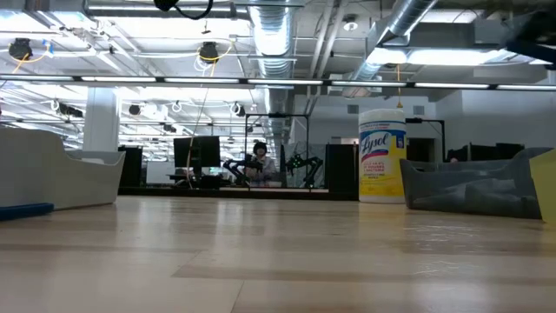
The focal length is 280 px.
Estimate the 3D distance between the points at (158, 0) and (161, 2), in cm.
0.4
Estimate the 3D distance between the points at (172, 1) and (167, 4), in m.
0.009
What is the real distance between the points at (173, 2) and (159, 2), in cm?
2.4
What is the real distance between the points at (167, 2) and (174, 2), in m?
0.009
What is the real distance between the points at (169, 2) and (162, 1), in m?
0.019
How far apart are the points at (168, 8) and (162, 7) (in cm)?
1.2
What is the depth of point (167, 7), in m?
0.381
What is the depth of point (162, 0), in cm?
36.7
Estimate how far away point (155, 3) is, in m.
0.374
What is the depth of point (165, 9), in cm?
38.0
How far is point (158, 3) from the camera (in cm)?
37.2
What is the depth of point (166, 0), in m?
0.386
